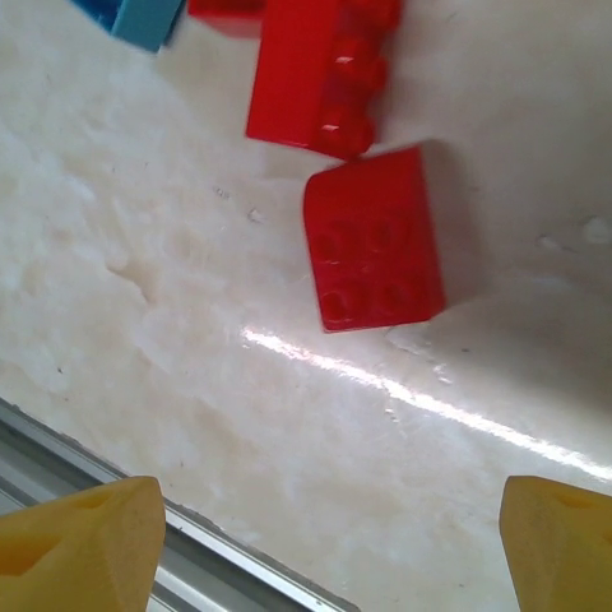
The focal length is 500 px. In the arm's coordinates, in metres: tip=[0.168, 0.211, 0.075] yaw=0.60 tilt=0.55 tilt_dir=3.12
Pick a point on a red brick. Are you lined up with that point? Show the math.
Red brick: at (372, 235)
Going straight down, the gripper lands at: (427, 399)
Gap right in the image ≈ -0.010 m
Gap up in the image ≈ 0.049 m
Image right, in the arm's axes = (cos(yaw), sin(yaw)) = (cos(0.60), sin(0.60)) = (0.825, 0.565)
Image up, in the arm's axes = (-sin(yaw), cos(yaw)) = (-0.565, 0.825)
Move = gap right × image right + gap up × image up = -0.010 × (0.825, 0.565) + 0.049 × (-0.565, 0.825) = (-0.036, 0.035) m
Target = tip + move = (0.168, 0.211) + (-0.036, 0.035) = (0.132, 0.246) m
Distance to move = √((-0.036)² + 0.035²) = 0.050 m
Lined up (within 0.02 m)? 0.050 ≥ 0.02, so no
